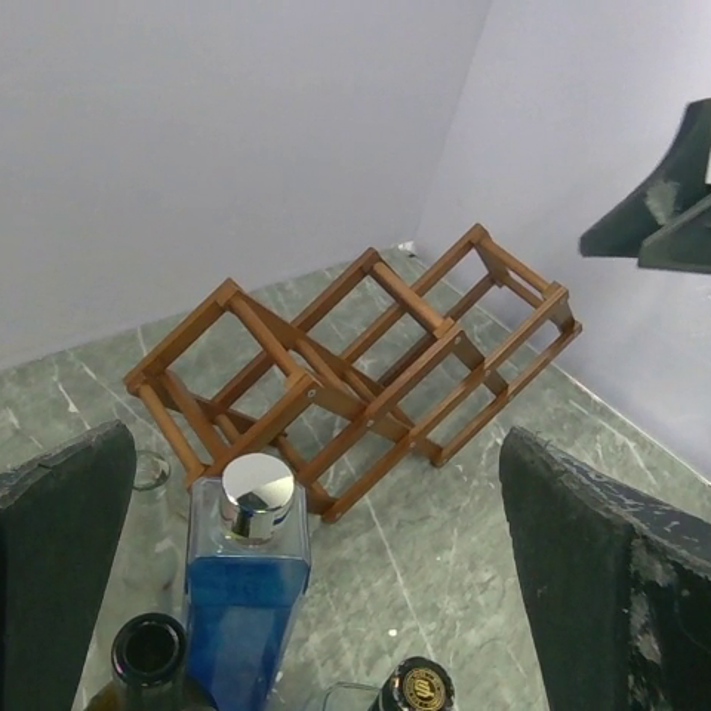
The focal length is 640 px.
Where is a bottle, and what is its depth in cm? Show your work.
Location: (248, 554)
Edges: (187, 582), (307, 582)
Size in the image = 307 - 187 = 120 px
Real size ~ 5.7 cm
Distance from the camera = focal length * real size / size in the image = 640 * 5.7 / 120 = 30.4 cm
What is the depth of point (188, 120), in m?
0.687
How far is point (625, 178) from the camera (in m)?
0.825
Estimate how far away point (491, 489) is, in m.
0.733
